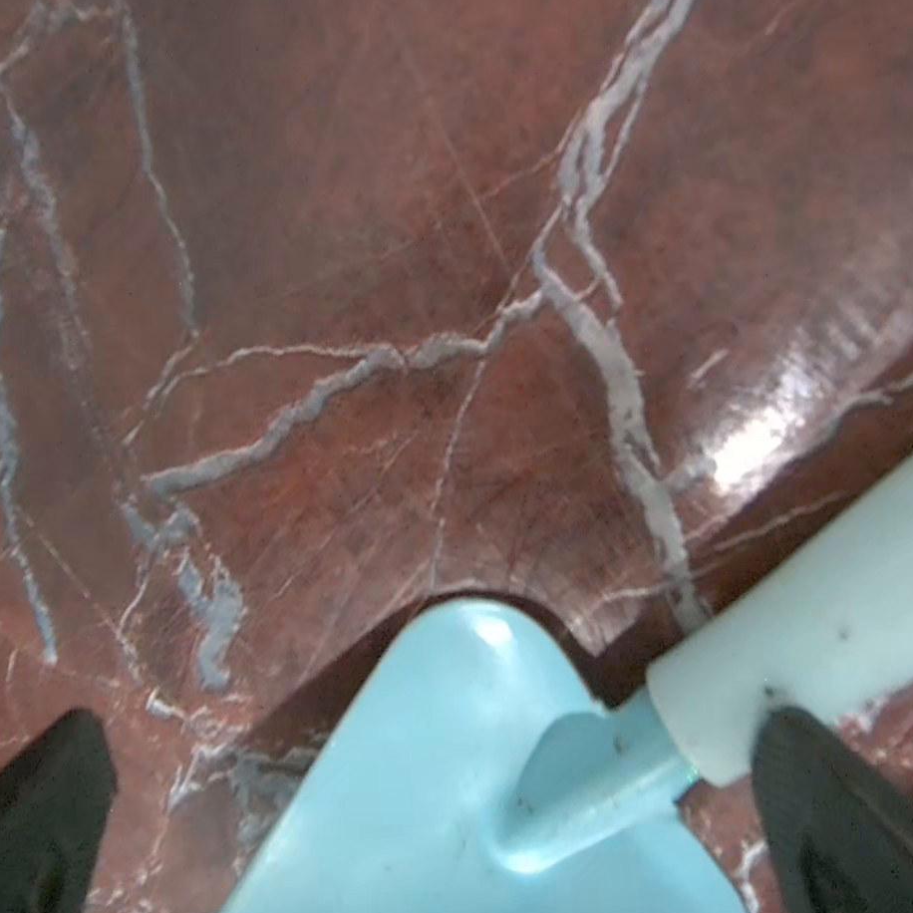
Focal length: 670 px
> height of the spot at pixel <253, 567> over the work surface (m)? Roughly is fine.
0.00
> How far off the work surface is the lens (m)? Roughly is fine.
0.11
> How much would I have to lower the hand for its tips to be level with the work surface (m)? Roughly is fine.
0.02
